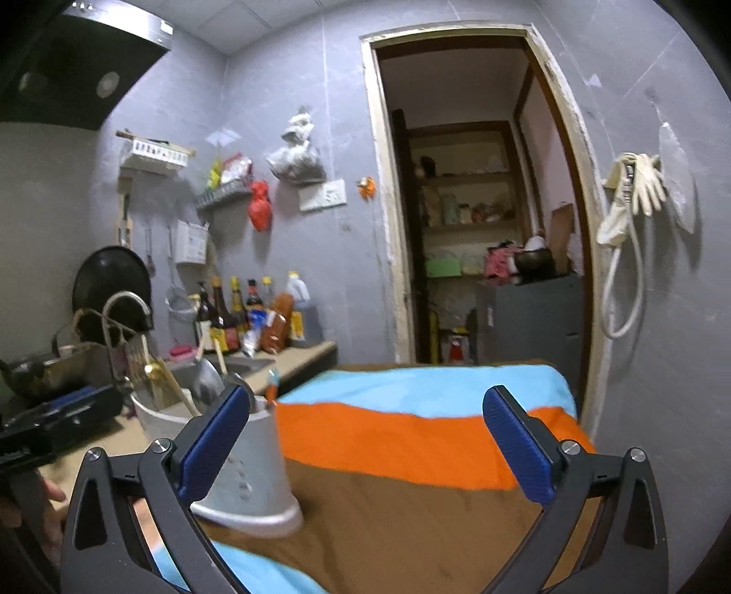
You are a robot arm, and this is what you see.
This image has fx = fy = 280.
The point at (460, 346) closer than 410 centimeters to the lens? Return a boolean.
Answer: True
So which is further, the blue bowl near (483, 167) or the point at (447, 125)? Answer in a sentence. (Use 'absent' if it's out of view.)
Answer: absent
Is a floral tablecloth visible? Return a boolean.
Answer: False
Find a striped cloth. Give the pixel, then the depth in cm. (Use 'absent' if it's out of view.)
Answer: (411, 438), 34.4 centimeters
